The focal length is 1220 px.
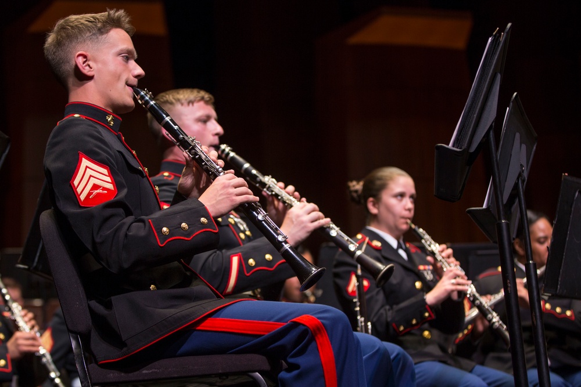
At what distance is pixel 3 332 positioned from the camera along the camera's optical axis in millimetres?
6301

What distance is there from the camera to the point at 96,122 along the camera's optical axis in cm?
360

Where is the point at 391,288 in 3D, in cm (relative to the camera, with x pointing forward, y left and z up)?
(599, -49, -47)

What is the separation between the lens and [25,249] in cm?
471

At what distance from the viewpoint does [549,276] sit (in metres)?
4.48

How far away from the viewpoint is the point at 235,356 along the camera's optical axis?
126 inches

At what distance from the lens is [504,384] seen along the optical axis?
5844 millimetres

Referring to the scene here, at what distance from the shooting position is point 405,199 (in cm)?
661

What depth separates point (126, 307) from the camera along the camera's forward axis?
3168mm

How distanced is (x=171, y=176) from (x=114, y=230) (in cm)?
224

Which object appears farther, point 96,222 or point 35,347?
point 35,347

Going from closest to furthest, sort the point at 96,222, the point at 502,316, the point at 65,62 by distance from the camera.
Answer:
1. the point at 96,222
2. the point at 65,62
3. the point at 502,316

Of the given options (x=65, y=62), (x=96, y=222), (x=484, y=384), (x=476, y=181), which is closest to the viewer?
(x=96, y=222)

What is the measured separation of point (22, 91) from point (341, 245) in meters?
7.40

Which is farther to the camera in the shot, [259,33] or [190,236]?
[259,33]

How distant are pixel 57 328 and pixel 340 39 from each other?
696 centimetres

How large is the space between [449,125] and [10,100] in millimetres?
4796

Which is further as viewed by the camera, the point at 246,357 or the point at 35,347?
the point at 35,347

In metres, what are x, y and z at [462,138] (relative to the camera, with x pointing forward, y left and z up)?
(3.55, -0.50, 0.16)

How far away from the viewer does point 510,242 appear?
3.60 meters

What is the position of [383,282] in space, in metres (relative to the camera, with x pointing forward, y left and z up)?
(4.74, -0.36, -0.35)

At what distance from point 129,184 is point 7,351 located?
219 centimetres

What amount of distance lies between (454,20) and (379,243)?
6847 millimetres
